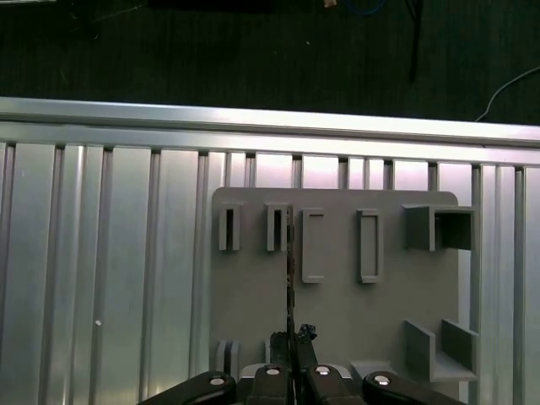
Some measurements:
depth at the grey fixture at column 380, row 321 (inches)	10.8
larger camera distance pixel column 356, row 52 or pixel column 166, row 135	pixel column 356, row 52
camera proximity pixel column 323, row 126 vs pixel column 531, row 115	pixel column 323, row 126
3D dist pixel column 386, row 133 to the grey fixture at column 380, row 321 (inches)	6.2
pixel column 391, row 77/pixel column 386, row 133 farther from lens	pixel column 391, row 77
